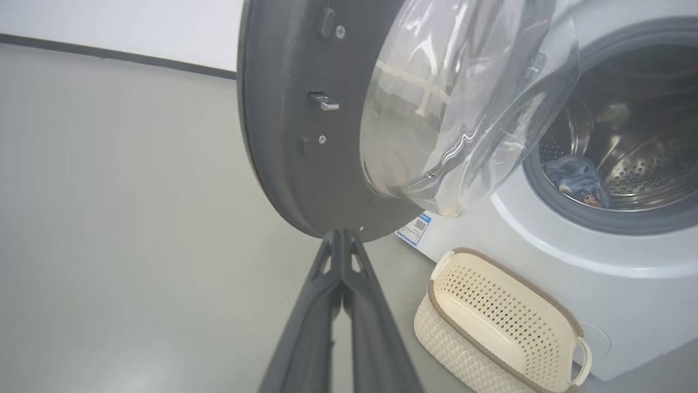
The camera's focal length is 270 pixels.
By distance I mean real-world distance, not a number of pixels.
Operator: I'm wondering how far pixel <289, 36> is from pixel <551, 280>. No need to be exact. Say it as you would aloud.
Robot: six hundred thirty-five millimetres
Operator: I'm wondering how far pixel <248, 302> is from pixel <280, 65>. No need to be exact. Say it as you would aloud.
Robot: four hundred eighty-seven millimetres
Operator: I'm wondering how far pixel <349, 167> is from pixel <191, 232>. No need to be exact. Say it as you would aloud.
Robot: five hundred thirty-three millimetres
